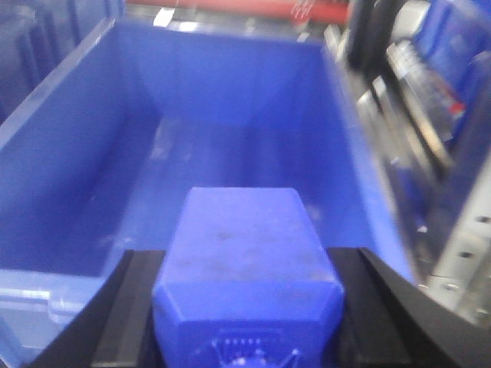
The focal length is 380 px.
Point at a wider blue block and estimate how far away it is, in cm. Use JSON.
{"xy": [248, 291], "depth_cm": 7.4}
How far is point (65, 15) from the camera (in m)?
0.69
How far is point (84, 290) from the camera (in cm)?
24.8
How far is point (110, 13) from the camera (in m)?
0.86
